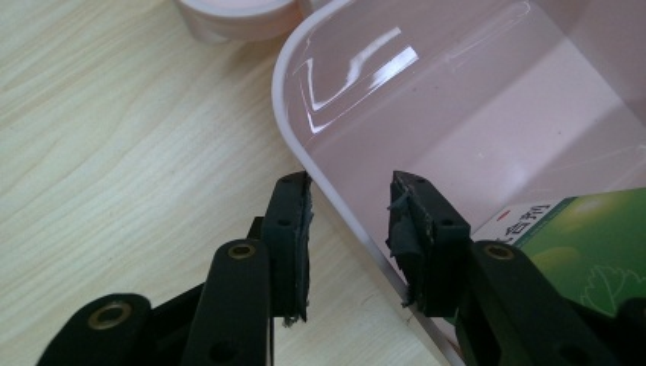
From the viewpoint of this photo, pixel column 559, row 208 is 6.1 inches away.
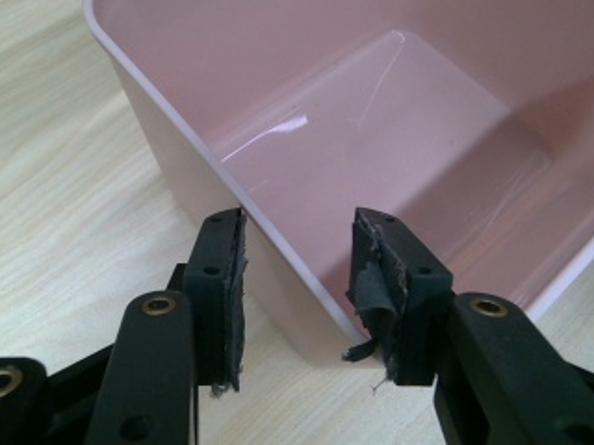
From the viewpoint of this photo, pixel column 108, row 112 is 9.8 inches away.
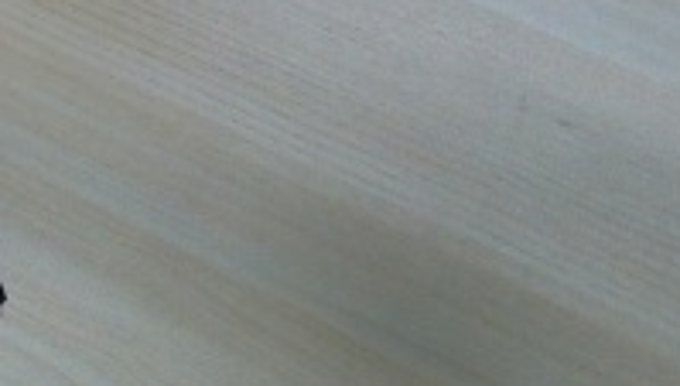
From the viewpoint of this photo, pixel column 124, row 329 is 6.4 inches away.
